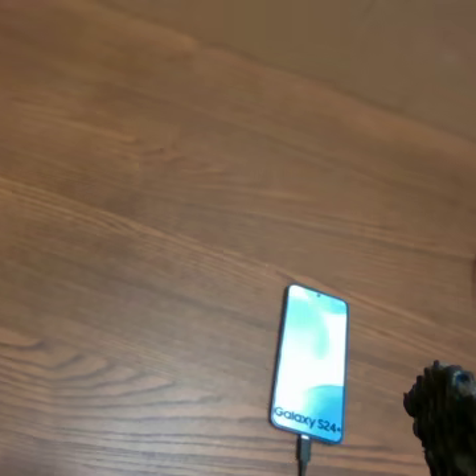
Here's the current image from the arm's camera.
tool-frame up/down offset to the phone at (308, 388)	down 0.258 m
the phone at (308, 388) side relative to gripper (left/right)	right
